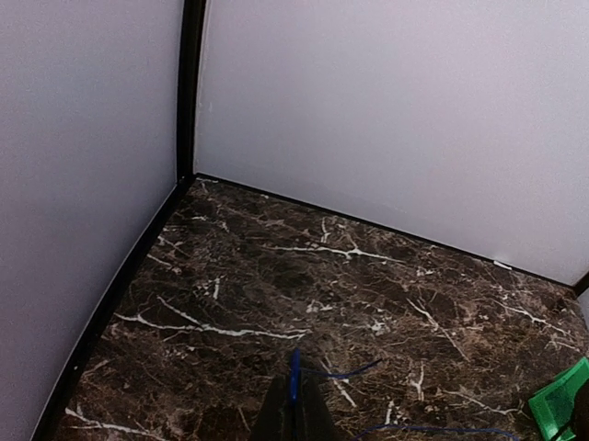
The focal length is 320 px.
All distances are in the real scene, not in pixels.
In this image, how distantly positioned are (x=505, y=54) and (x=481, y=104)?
0.105 meters

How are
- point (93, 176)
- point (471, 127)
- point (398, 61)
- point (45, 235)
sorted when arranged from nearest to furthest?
point (45, 235), point (93, 176), point (398, 61), point (471, 127)

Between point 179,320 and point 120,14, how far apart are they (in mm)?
419

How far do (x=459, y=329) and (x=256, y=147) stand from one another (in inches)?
20.96

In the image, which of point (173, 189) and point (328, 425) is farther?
point (173, 189)

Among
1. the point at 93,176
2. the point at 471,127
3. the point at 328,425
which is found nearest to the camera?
the point at 328,425

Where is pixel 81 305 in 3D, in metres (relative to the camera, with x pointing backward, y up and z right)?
(-0.394, -0.126, -0.309)

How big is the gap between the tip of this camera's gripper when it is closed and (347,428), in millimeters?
353

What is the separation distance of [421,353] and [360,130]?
0.407 meters

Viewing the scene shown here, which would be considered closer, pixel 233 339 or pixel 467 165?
pixel 233 339

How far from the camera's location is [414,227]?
2.235 ft

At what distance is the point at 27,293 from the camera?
27.0 cm

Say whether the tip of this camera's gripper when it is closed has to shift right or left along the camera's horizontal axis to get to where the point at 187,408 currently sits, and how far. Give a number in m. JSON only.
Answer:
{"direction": "left", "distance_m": 0.128}

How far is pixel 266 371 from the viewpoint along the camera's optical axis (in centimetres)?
39.7

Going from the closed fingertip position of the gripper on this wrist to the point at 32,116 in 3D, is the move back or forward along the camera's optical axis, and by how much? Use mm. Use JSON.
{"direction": "forward", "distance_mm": 132}

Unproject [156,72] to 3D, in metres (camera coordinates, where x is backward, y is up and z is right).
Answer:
(-0.439, 0.240, -0.209)

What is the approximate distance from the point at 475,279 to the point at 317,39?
1.917ft

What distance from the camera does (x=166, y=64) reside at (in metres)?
0.459

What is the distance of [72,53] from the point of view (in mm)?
245

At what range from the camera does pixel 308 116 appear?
55.9cm

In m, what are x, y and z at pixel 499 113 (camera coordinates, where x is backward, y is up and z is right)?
(-0.467, 0.199, 0.390)

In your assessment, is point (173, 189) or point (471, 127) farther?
point (173, 189)

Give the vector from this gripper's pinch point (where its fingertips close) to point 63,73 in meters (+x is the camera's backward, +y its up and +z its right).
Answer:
(-0.152, 0.207, -0.234)

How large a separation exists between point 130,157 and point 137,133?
40mm

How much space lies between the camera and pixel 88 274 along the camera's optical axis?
0.404 m

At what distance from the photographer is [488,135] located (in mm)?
502

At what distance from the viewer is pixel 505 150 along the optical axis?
1.672ft
